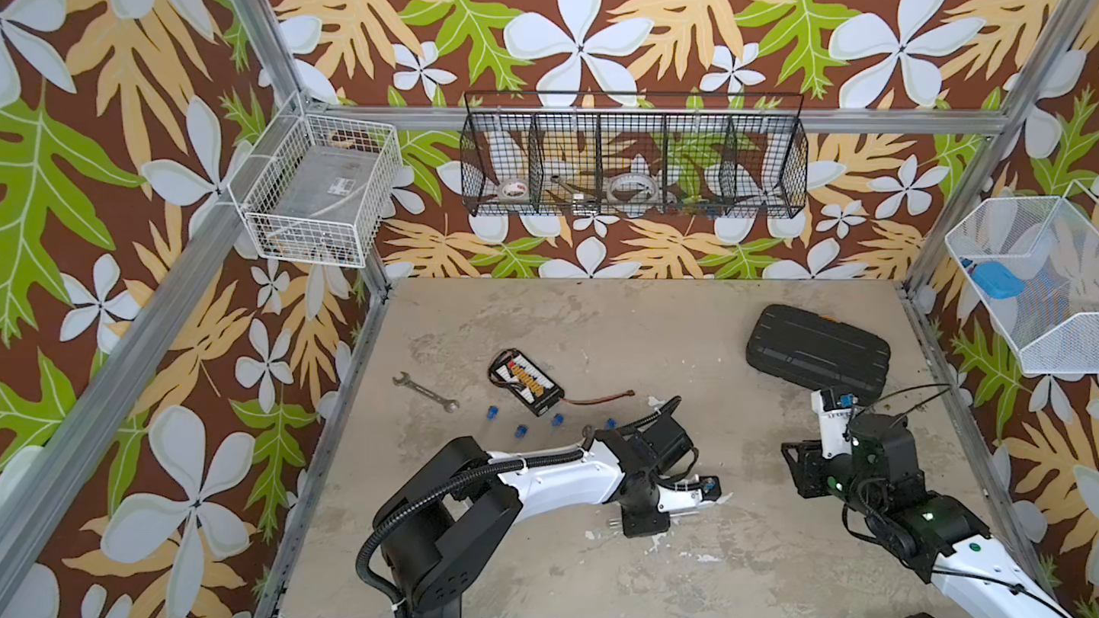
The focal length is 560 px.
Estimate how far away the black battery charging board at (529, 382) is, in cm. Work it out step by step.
Edges: (503, 356), (555, 408)
Actual size ~ 14.6 cm
Apparent size = sqrt((555 - 503)**2 + (408 - 356)**2) = 74 px
Depth = focal length * actual size / apparent size = 560 * 14.6 / 74 = 110.5 cm
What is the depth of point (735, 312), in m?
1.186
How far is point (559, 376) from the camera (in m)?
1.086
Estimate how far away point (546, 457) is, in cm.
57.4
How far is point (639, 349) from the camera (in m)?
1.123
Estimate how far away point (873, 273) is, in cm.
126.3
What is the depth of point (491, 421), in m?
1.018
